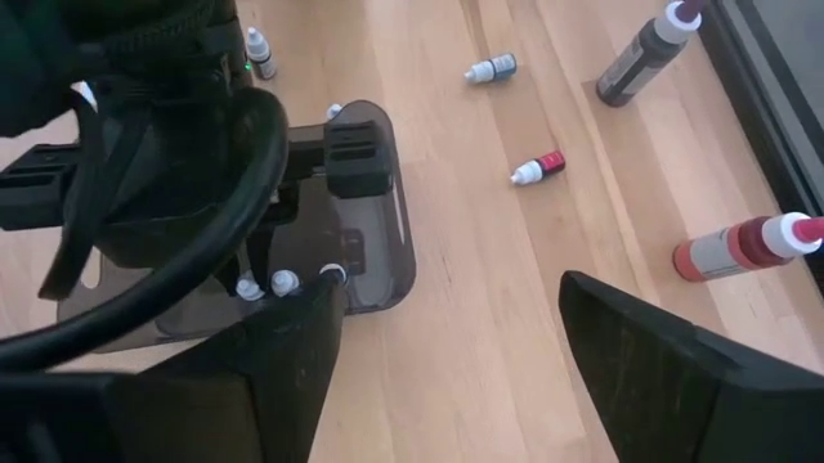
### To grab the small white-capped bottle near x=259, y=52, should the gripper move toward the left or right side of the image?
left

### Compared with the white cap near x=285, y=278, does the small white-capped bottle near x=259, y=52 have more room between it and the photo's top edge?
no

